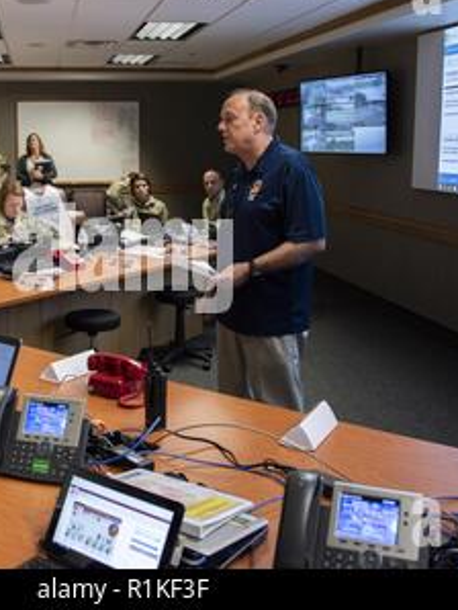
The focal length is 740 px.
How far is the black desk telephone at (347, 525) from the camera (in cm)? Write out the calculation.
Edges: (279, 517), (439, 539)
Actual size parallel to the image plane ≈ 29.3 cm
Size in pixels = √((439 - 279)² + (539 - 517)²) = 162 px
Distance = focal length × actual size / size in pixels = 740 × 29.3 / 162 = 133.8 cm
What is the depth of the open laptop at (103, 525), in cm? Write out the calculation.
Edges: (24, 563), (175, 565)
Actual size parallel to the image plane ≈ 28.9 cm
Size in pixels = √((175 - 24)² + (565 - 563)²) = 151 px
Distance = focal length × actual size / size in pixels = 740 × 28.9 / 151 = 141.6 cm
